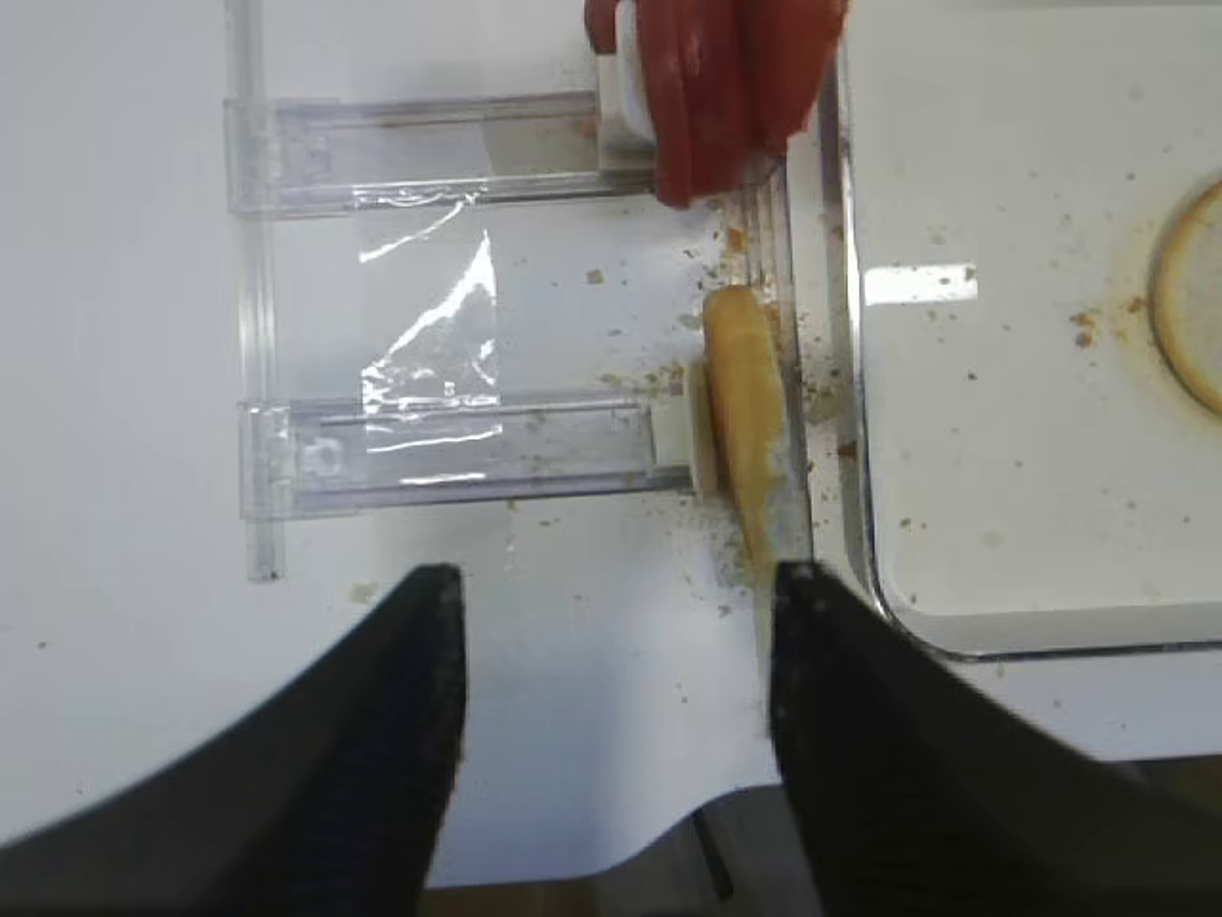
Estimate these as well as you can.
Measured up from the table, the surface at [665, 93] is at 5.6 cm.
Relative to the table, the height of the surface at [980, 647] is 1.8 cm.
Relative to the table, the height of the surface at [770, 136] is 4.4 cm.
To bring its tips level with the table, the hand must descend 19.2 cm.
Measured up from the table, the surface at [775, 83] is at 6.0 cm.
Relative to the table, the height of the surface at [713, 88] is 5.2 cm.
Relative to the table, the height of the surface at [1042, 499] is 0.0 cm.
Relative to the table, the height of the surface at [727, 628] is 0.0 cm.
